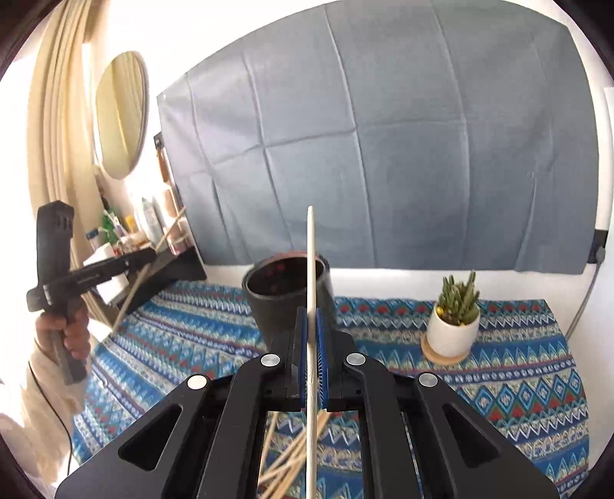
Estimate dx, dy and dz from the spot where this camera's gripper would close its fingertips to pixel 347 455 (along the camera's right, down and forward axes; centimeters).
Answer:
(4.6, 19.4, 6.9)

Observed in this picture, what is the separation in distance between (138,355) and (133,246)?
58.3 centimetres

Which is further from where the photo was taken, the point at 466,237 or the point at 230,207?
the point at 230,207

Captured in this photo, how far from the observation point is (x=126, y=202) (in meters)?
0.850

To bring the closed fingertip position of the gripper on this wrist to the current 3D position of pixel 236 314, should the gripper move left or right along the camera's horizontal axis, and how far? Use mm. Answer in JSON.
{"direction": "left", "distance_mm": 154}

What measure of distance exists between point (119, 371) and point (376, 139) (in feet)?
2.361

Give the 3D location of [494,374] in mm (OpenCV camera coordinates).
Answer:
(267, 169, 225)

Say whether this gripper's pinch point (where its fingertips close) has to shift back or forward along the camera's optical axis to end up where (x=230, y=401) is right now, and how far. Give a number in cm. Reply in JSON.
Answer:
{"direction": "back", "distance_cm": 7.3}

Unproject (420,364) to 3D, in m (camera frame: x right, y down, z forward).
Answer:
(0.166, 0.159, 0.291)

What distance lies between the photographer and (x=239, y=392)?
0.061m

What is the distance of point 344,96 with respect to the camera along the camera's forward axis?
14.70 inches

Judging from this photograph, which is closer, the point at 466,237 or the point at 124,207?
the point at 466,237

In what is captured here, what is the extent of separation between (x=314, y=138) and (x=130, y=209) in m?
0.929

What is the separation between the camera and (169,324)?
0.491 meters

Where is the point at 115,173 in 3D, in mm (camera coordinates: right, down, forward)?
(-893, -384, 782)

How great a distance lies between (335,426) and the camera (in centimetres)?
23.7

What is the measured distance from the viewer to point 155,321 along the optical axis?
0.511m

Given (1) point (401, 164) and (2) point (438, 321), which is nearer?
(2) point (438, 321)

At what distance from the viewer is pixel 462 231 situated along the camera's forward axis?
1.315 feet

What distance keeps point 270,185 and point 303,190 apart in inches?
3.29

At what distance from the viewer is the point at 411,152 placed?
376 mm

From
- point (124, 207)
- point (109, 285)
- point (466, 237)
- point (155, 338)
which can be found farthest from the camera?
point (124, 207)

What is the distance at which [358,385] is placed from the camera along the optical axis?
0.069m

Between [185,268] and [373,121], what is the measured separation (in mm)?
713

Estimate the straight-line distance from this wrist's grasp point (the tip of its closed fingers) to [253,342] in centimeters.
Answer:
30.9

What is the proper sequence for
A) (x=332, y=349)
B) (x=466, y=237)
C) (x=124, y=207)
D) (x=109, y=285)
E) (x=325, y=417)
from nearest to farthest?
1. (x=332, y=349)
2. (x=325, y=417)
3. (x=466, y=237)
4. (x=109, y=285)
5. (x=124, y=207)

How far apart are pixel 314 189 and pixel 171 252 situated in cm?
59.0
